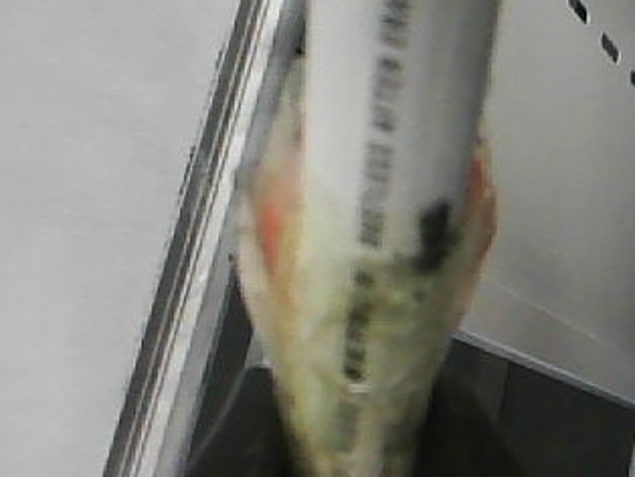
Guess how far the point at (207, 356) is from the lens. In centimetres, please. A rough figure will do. About 23 centimetres from the camera.
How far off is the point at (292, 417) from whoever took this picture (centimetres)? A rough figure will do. Close to 10 centimetres.
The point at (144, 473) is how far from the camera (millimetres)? About 215 millimetres from the camera.
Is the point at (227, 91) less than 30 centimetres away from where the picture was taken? Yes
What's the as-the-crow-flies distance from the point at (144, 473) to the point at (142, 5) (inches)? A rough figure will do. Best guess: 4 inches.
